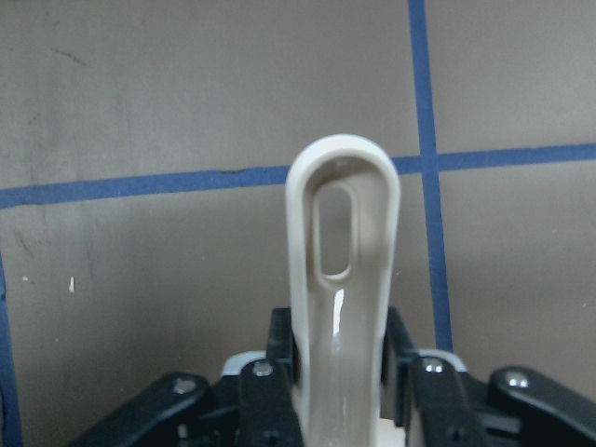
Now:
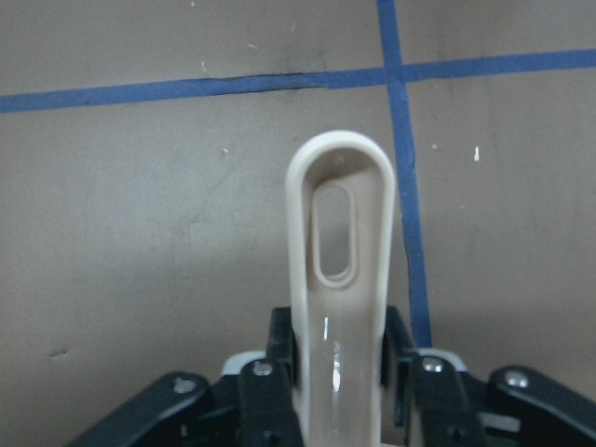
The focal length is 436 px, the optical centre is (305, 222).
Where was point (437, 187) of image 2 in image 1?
[30, 319]
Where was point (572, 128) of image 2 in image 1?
[173, 253]
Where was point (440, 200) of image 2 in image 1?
[34, 332]
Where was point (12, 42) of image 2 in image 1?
out of view
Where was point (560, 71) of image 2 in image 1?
[162, 195]
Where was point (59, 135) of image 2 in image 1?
out of view
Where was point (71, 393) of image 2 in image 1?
out of view
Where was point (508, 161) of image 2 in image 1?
[107, 290]
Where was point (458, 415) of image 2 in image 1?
on the gripper
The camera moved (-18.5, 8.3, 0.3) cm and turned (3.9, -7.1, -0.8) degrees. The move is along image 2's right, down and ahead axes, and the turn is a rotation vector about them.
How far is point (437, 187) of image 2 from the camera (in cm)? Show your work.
Match in image 1: (30, 319)
Lens distortion: small
With the camera's turn undone = (30, 319) rotated by (-3.9, 7.1, 0.8) degrees = (95, 340)
Shift in x = 95 - 437 = -342 px
Pixels from centre = 95 - 305 = -210 px
Depth = (focal length * move right - pixels from centre * move ahead) / shift = (436 * (-18.5) - (-210) * 0.3) / (-342) = (-8066 - (-63)) / (-342) = -8003 / (-342) = 23.4 cm
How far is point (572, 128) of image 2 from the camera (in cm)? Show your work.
Match in image 1: (173, 253)
Lens distortion: small
With the camera's turn undone = (173, 253) rotated by (-3.9, 7.1, 0.8) degrees = (229, 280)
Shift in x = 229 - 572 = -343 px
Pixels from centre = 229 - 305 = -76 px
Depth = (focal length * move right - pixels from centre * move ahead) / shift = (436 * (-18.5) - (-76) * 0.3) / (-343) = (-8066 - (-22.8)) / (-343) = -8043.2 / (-343) = 23.4 cm
